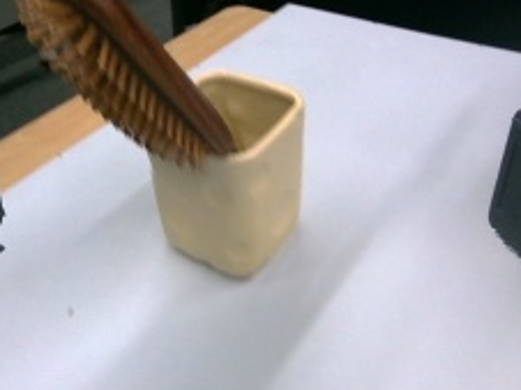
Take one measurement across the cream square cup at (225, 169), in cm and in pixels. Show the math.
True size ≈ 13.5 cm
Edges: (220, 272), (231, 72)
Size in pixels = √((231 - 220)² + (272 - 72)²) = 200 px
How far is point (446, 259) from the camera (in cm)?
34.2
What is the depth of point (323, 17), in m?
0.663
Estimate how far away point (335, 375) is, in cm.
28.5
